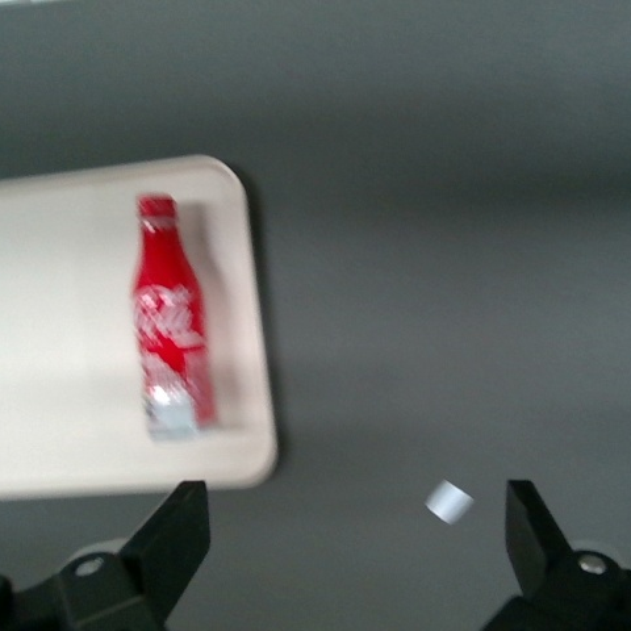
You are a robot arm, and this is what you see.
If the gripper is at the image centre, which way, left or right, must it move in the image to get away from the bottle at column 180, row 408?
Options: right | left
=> right
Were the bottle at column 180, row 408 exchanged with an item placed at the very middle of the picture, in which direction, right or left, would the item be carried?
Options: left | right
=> left
